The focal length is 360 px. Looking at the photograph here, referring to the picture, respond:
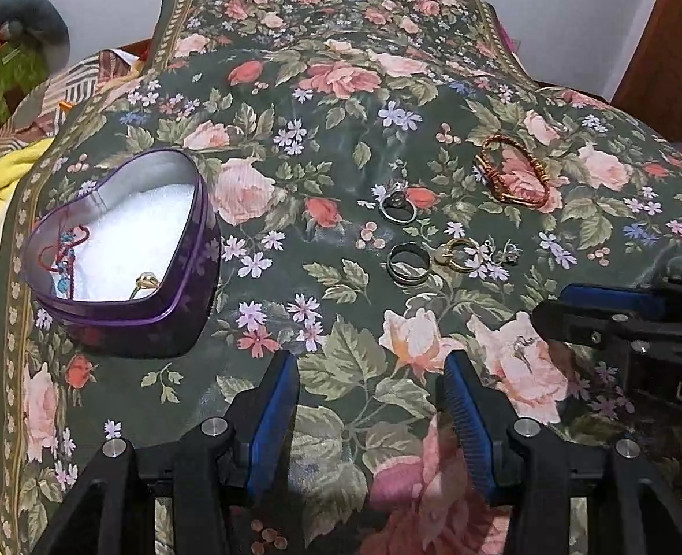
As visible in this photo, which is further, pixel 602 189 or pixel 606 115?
pixel 606 115

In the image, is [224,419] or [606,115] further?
[606,115]

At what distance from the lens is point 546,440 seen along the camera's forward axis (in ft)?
0.199

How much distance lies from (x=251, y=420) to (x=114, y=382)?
8.4 cm

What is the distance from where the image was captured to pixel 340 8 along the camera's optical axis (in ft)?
1.701

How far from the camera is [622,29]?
119.4 cm

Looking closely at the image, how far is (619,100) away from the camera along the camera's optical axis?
146.3 cm

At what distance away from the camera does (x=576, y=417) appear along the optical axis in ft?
0.399

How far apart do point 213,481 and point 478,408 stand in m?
0.063

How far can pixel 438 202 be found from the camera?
0.205 meters

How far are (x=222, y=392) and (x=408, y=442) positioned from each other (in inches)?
2.74

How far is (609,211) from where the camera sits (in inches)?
7.48

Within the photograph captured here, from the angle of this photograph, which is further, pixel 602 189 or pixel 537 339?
pixel 602 189

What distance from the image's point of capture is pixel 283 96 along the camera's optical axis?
228 millimetres

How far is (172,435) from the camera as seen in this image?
0.111m

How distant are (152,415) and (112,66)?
974 millimetres

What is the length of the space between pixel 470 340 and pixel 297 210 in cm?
10.7

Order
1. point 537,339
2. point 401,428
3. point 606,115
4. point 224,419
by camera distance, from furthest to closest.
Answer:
point 606,115, point 537,339, point 401,428, point 224,419

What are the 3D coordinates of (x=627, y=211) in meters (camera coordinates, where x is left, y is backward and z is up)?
(-0.195, -0.182, 0.044)

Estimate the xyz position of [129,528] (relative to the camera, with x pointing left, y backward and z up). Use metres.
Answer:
(0.043, -0.047, -0.049)

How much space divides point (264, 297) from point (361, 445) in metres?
0.074

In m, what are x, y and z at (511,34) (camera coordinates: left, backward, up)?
(-0.836, -1.336, 1.234)

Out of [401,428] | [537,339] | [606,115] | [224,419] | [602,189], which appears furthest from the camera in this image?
[606,115]
